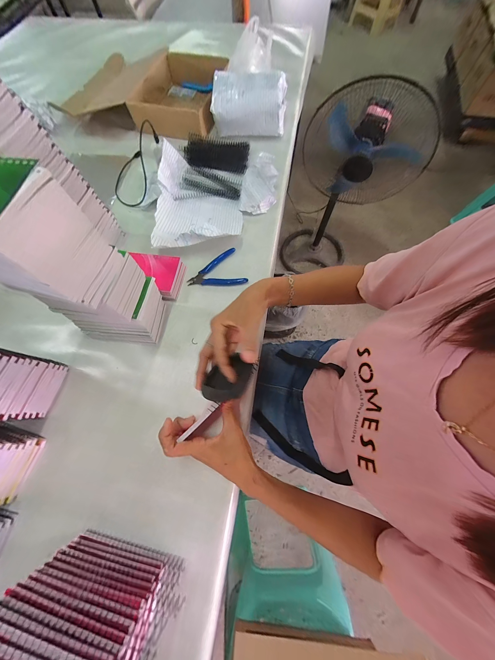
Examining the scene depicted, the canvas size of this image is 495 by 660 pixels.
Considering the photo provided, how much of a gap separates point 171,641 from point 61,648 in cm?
16.1

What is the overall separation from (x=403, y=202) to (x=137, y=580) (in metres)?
1.815

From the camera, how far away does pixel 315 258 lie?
52.37 inches

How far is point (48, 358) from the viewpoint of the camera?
41.7 centimetres

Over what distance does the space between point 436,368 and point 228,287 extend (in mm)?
353

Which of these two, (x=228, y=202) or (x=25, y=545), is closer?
(x=25, y=545)

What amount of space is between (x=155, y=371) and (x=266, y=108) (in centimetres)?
66.0

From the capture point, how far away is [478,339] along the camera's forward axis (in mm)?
181

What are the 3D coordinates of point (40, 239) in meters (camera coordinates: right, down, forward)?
(-0.190, -0.083, 0.208)

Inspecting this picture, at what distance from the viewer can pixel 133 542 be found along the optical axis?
32.3 cm

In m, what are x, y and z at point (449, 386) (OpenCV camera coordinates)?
(0.175, 0.049, 0.197)

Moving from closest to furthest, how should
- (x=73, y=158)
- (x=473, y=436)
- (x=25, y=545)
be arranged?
(x=473, y=436)
(x=25, y=545)
(x=73, y=158)

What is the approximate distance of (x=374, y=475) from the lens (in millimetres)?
252

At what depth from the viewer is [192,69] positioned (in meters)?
0.668

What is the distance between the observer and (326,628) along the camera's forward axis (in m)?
0.451

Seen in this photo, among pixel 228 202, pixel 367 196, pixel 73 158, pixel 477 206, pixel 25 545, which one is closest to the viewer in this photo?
pixel 25 545

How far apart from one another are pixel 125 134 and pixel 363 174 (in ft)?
2.424

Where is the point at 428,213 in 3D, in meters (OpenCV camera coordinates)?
(1.101, -0.707, 1.376)

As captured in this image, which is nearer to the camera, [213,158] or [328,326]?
[213,158]

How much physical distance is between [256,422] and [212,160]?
66.2cm

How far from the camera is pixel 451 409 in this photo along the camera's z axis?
7.51 inches

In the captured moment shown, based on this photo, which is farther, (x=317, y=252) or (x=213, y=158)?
(x=317, y=252)

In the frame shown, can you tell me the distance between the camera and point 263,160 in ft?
1.694
